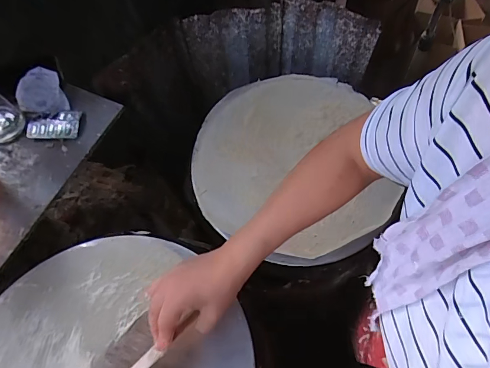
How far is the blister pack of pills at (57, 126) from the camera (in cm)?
60.5
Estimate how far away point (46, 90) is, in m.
0.598
